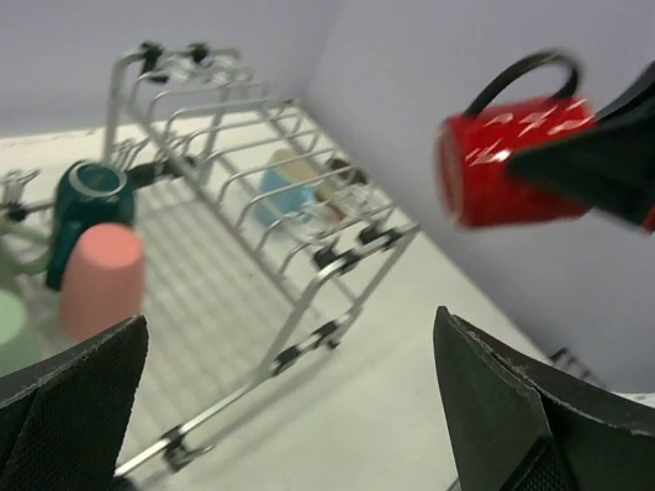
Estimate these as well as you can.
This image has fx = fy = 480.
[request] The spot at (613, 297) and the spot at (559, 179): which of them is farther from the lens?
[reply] The spot at (613, 297).
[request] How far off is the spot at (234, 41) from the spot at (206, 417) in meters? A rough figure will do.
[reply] 0.67 metres.
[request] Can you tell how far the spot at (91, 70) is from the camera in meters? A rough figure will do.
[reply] 0.71 metres.
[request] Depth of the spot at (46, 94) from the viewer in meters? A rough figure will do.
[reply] 0.68 metres.
